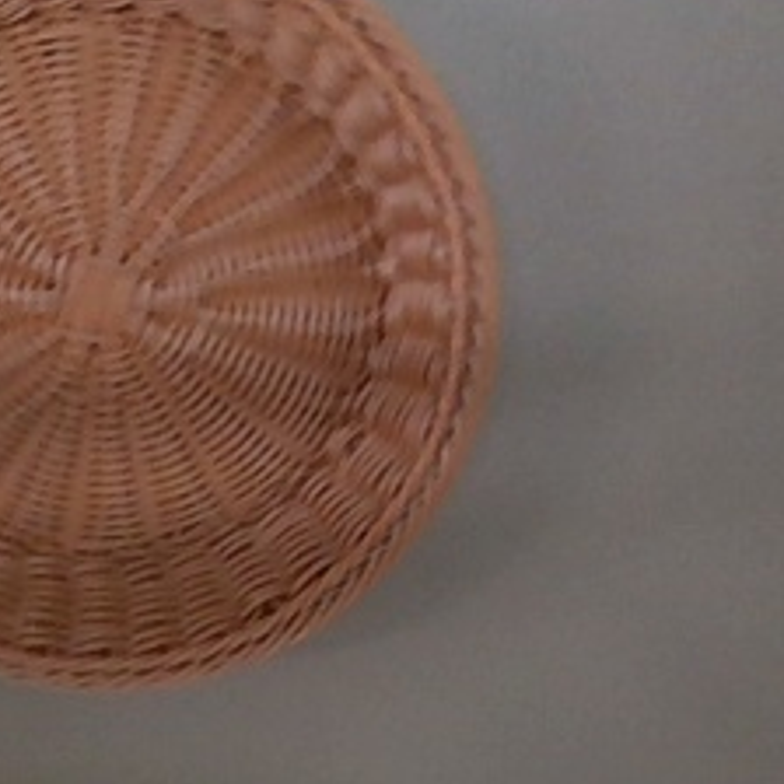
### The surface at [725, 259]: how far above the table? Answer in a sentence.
Its height is 0.000 meters.

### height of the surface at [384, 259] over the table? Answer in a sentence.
Its height is 0.019 meters.

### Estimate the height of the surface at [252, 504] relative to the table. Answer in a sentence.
It's 0.015 meters up.

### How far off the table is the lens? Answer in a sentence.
The camera is at 0.544 meters.

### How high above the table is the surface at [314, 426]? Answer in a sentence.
Its height is 0.015 meters.

